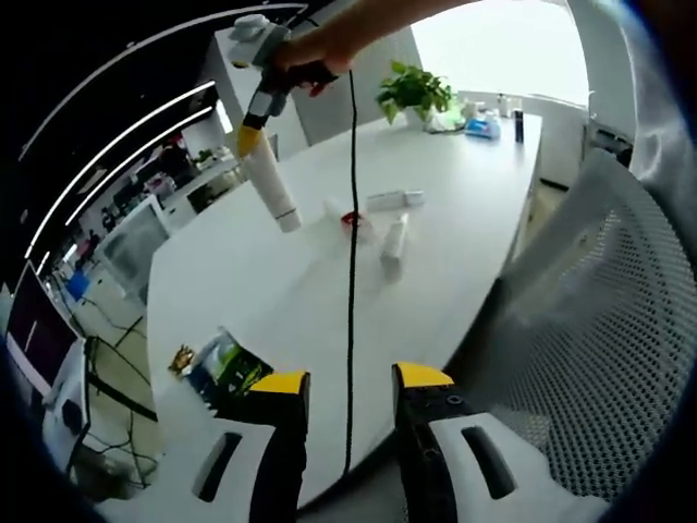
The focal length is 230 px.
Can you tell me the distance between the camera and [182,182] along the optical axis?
2948 millimetres

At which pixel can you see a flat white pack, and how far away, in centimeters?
[390,199], 45.3 centimeters

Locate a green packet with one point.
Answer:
[223, 366]

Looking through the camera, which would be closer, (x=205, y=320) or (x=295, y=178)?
(x=205, y=320)

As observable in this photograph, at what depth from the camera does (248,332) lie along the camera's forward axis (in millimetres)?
316

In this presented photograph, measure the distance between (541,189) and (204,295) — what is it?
2.587 meters

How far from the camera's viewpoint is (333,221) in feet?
1.598

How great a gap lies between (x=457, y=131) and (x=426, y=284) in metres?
0.891

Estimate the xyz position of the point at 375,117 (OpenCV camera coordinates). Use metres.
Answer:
(0.299, -1.912, 2.641)

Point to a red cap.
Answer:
(347,218)

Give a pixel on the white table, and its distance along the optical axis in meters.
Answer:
[272,283], 0.387 meters

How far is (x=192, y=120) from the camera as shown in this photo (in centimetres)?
369.3

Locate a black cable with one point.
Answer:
(352, 283)

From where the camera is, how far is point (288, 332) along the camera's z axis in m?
0.301

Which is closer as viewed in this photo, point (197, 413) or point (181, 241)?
point (197, 413)

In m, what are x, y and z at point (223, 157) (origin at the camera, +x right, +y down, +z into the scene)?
(-2.790, -2.240, 4.080)

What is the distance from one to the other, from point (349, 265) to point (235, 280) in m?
0.241

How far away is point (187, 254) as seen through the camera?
2.028ft

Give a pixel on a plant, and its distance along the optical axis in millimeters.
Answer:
(413, 89), 840 millimeters

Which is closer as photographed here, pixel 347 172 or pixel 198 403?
pixel 198 403

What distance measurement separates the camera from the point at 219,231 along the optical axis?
0.659 metres

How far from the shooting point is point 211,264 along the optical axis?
0.511 meters

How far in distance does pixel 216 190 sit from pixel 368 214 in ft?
14.232
